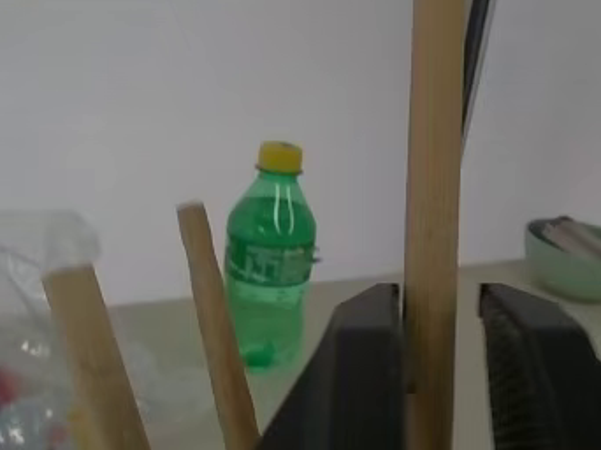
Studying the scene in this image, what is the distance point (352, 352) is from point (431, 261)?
0.088 ft

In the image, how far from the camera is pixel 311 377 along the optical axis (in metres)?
0.073

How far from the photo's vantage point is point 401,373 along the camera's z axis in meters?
0.069

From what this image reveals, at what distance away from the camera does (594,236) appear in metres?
0.714

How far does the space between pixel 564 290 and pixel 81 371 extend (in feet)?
2.080

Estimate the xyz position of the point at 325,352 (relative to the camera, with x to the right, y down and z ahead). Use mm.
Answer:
(3, 14, 75)

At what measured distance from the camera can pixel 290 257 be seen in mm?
439

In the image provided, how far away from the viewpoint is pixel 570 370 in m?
0.069

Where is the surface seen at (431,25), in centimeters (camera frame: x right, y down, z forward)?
(1.8, -2.8, 9.6)

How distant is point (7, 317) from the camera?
369 mm

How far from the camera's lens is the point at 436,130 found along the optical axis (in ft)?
0.313

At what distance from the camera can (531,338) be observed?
0.243 ft

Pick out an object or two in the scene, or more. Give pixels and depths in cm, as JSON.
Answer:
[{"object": "upright wooden chopstick", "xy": [434, 95], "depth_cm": 9.6}]
